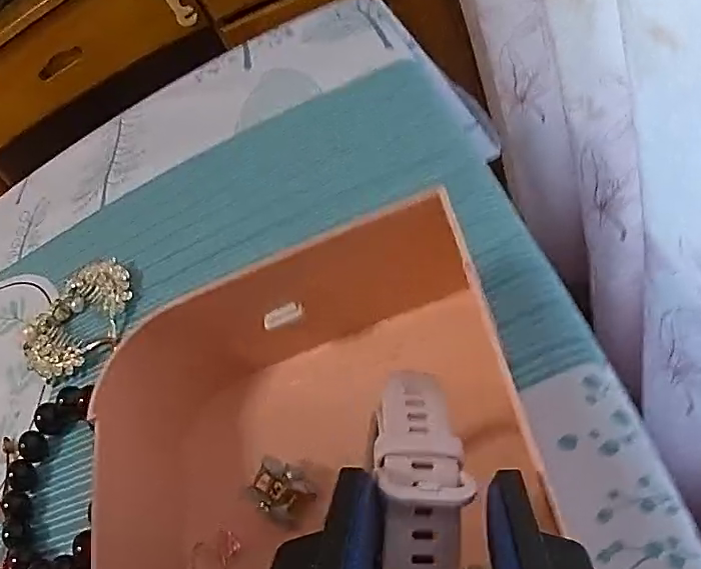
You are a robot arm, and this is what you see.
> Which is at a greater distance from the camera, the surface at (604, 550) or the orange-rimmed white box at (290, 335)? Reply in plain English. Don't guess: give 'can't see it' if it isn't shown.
can't see it
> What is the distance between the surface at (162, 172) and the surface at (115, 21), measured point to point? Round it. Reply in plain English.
About 0.62 metres.
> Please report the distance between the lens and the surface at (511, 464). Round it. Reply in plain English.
About 0.17 metres from the camera.
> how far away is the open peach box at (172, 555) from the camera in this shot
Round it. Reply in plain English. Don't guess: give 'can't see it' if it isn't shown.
Maybe 0.18 metres.
